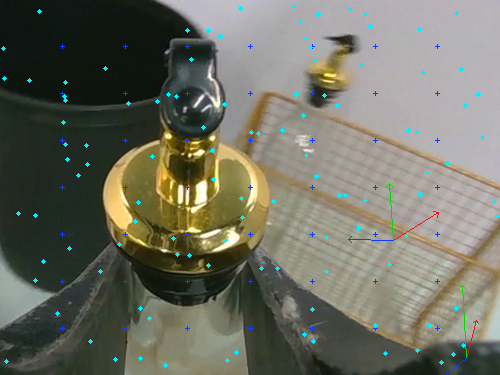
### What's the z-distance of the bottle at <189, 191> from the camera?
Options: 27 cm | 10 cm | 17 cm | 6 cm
10 cm

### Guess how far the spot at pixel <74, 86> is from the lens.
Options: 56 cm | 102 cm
56 cm

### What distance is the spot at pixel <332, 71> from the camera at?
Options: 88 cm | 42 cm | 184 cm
42 cm

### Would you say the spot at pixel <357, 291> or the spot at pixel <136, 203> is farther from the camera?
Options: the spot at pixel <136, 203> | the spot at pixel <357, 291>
the spot at pixel <357, 291>

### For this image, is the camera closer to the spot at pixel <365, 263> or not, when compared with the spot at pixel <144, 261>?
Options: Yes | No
No

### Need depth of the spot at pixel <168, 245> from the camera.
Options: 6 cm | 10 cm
10 cm

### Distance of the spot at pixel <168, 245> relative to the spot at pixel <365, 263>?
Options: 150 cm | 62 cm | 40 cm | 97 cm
62 cm

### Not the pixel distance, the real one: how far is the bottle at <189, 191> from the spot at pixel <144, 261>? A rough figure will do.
2 cm.

